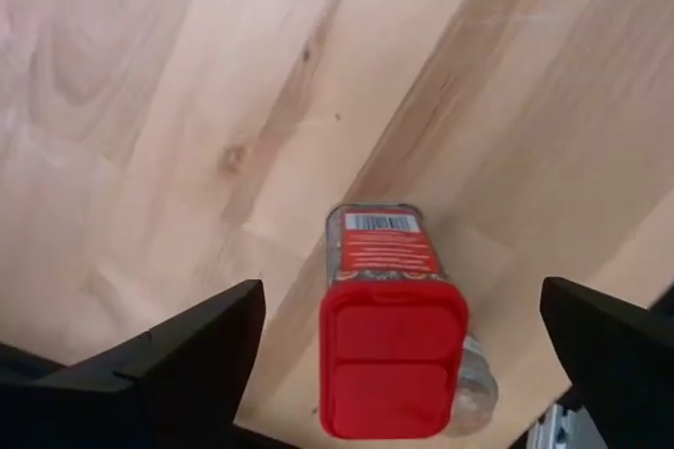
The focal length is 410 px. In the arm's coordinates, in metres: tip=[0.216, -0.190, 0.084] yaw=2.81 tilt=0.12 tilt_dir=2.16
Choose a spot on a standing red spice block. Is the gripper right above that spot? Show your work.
Standing red spice block: at (392, 343)
Going straight down, the gripper lands at: (380, 244)
Offset right in the image ≈ 0.001 m
Offset up in the image ≈ -0.023 m
Image right, in the arm's axes = (cos(yaw), sin(yaw)) = (cos(2.81), sin(2.81)) = (-0.946, 0.326)
Image up, in the arm's axes = (-sin(yaw), cos(yaw)) = (-0.326, -0.946)
Move = offset right × image right + offset up × image up = 0.001 × (-0.946, 0.326) + (-0.023) × (-0.326, -0.946) = (0.007, 0.022) m
New position = tip + move = (0.216, -0.190) + (0.007, 0.022) = (0.223, -0.168) m
Distance to move = √(0.007² + 0.022²) = 0.023 m
Lined up (within 0.02 m)? 0.023 ≥ 0.02, so no
